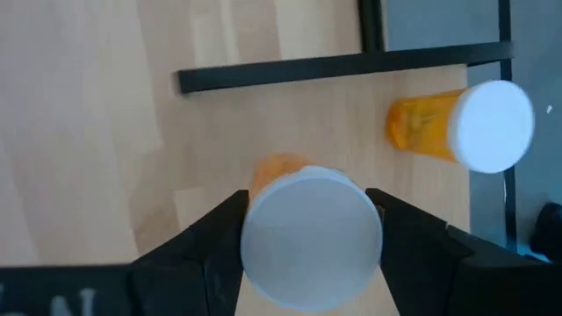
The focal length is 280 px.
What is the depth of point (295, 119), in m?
0.182
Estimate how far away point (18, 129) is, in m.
0.272
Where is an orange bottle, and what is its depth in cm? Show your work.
Location: (309, 236)
Edge pixels: (244, 222), (381, 248)
Size in the image = sqrt((381 - 244)**2 + (248 - 222)**2) = 139 px
Real size ~ 4.3 cm
Depth = focal length * real size / size in the image = 280 * 4.3 / 139 = 8.7 cm
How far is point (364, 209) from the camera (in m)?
0.085
